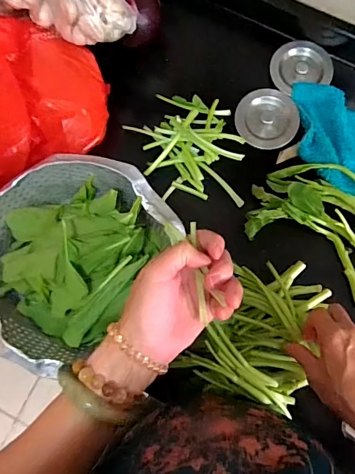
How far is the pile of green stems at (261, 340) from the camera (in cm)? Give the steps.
Edge pixels: (300, 261), (229, 394)
Actual size ~ 18.2 cm
Size in pixels = sqrt((300 - 229)**2 + (394 - 261)**2) = 151 px
Focal length ~ 420 px
Distance = focal length * actual size / size in pixels = 420 * 18.2 / 151 = 50.6 cm
